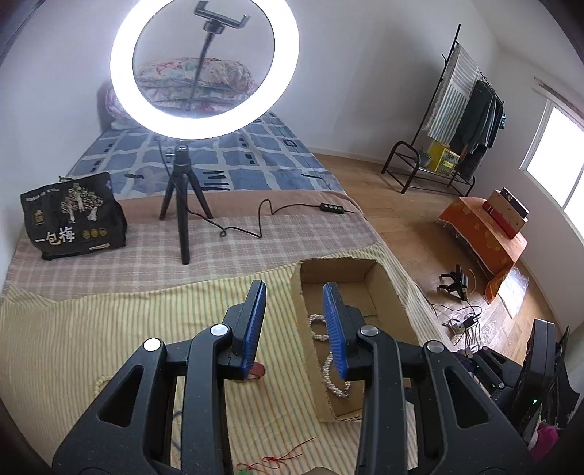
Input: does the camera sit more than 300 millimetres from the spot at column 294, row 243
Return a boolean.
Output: True
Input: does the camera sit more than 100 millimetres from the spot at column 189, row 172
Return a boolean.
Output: True
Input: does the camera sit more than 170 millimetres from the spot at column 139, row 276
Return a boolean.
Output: True
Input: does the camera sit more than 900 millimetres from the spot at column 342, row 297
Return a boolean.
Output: False
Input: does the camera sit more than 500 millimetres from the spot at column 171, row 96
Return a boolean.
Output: True
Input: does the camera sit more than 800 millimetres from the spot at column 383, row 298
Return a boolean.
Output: False
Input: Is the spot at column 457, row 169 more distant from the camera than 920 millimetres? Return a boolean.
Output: True
